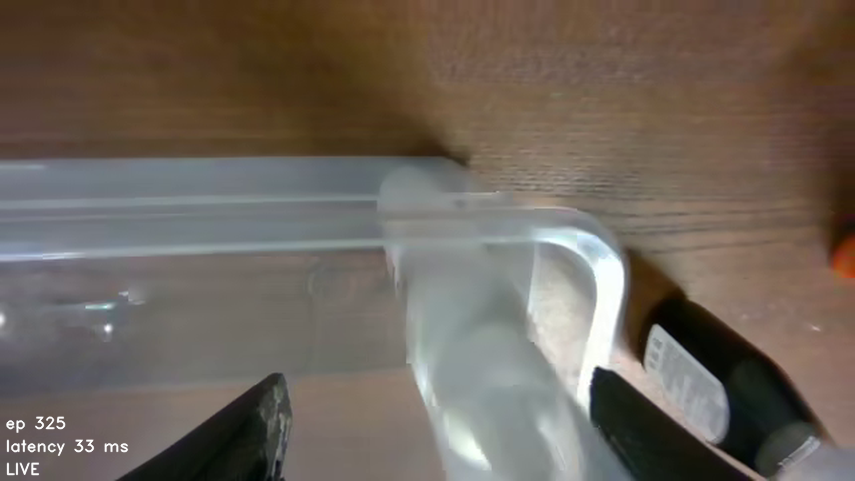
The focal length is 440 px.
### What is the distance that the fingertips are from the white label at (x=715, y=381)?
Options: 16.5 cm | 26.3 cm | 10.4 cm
16.5 cm

